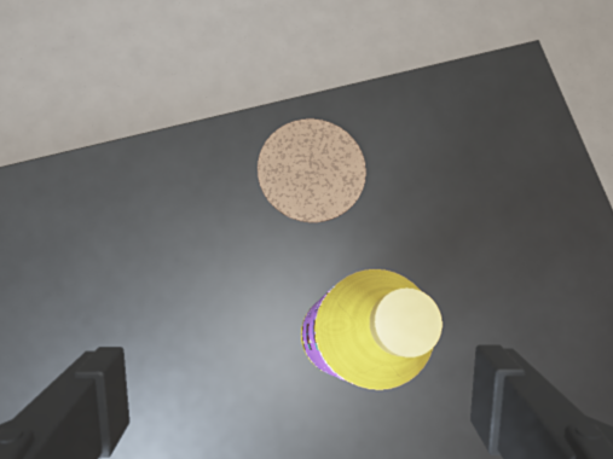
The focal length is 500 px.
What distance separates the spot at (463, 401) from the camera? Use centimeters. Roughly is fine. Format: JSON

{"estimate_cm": 41}

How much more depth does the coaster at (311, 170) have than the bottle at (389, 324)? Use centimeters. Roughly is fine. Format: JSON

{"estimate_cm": 23}

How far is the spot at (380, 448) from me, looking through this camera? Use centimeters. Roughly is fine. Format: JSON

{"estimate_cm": 40}

